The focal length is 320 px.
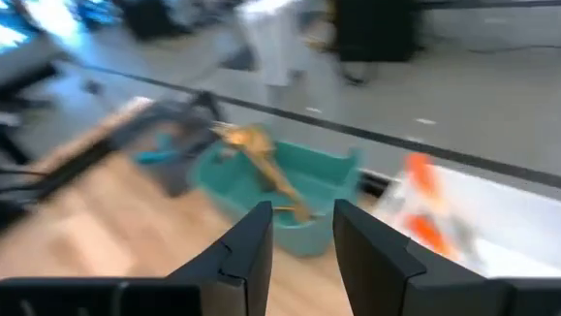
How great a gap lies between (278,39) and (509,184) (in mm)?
1649

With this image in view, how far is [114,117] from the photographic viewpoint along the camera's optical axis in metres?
0.792

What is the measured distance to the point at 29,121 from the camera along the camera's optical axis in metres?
3.120

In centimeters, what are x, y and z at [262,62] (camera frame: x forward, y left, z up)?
(241.0, 14.2, 73.4)

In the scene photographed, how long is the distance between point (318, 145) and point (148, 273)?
1.500 metres

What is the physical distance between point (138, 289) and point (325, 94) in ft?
7.510

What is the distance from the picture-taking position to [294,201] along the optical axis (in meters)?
0.436

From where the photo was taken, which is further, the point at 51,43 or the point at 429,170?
the point at 51,43

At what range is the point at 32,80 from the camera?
0.854m

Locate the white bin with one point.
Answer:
[512, 236]

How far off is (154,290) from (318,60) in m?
2.829

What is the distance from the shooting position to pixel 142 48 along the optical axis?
4.230 metres

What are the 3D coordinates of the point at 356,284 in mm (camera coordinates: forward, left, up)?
(86, -21, -35)

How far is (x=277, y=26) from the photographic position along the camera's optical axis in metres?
2.189

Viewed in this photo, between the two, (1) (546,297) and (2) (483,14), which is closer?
(1) (546,297)

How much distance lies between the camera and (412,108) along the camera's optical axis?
1895mm

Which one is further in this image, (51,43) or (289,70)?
(289,70)

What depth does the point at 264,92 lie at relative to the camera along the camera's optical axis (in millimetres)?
2493
